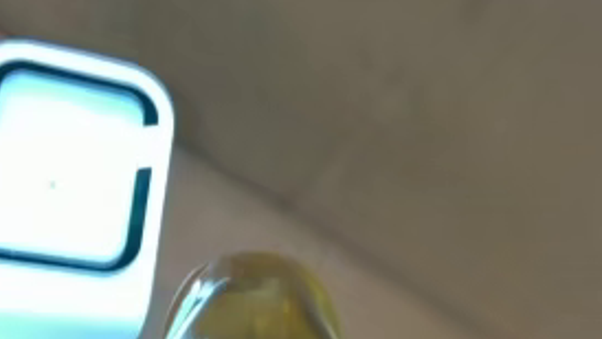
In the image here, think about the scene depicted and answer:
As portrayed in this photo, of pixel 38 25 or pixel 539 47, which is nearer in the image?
pixel 539 47

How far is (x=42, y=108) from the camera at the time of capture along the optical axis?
11.15 inches

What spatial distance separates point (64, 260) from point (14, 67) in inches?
3.16

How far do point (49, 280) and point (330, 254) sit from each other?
0.184m

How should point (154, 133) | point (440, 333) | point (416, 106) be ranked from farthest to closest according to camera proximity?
point (440, 333)
point (416, 106)
point (154, 133)

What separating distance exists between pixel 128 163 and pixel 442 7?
0.464 feet

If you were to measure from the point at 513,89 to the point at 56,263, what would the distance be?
0.200 metres

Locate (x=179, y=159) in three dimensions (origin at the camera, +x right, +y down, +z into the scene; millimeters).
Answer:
(-70, -5, 405)

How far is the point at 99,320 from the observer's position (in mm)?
286

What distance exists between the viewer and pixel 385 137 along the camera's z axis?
0.352 meters

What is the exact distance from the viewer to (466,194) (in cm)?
35.8

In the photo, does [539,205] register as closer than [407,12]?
No

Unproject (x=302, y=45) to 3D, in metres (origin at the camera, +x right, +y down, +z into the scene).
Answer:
(0.000, -0.057, 0.332)

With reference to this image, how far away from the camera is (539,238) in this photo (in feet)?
1.180

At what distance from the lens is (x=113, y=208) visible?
0.942ft

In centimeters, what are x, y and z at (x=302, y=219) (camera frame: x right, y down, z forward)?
(0.0, 3.0, 42.0)

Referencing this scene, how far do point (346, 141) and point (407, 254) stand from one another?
87 mm

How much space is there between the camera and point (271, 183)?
0.411 m

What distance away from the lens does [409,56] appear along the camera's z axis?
1.026 ft

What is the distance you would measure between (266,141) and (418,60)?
10.7cm

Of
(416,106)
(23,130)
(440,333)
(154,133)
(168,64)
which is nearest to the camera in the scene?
(23,130)

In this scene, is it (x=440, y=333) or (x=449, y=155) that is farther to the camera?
(x=440, y=333)

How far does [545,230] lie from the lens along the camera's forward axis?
35.3cm
